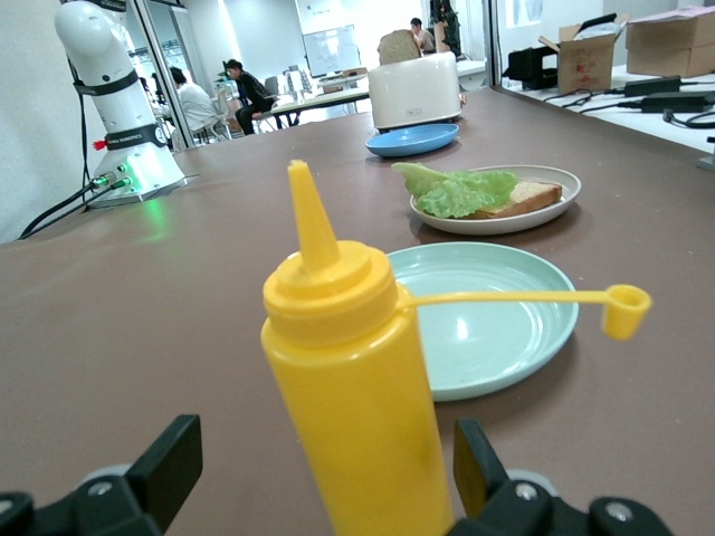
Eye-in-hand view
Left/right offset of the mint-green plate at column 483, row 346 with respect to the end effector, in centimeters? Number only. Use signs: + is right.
9.7
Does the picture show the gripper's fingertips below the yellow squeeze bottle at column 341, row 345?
yes
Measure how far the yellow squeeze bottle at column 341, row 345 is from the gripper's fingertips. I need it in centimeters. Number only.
6.8
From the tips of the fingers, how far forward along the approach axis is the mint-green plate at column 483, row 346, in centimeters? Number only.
13.5
